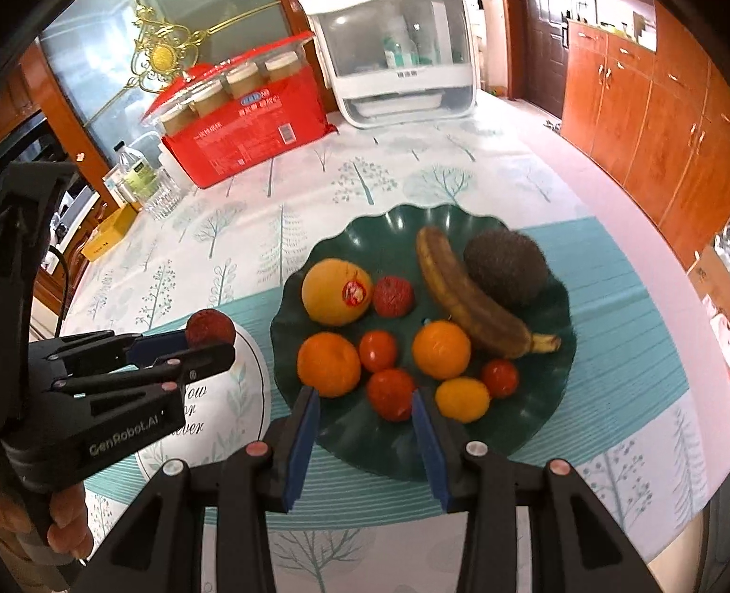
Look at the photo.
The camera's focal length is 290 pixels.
Of the two, the point at 448,337 and the point at 454,466, the one nearest the camera is the point at 454,466.
In this image, the point at 329,145 is behind the point at 363,515 by roughly 30.3 centimetres.
Out of the point at 369,251 and the point at 286,450, closest to the camera is the point at 286,450.
The point at 603,352 has a depth from the camera of 18.2 centimetres.
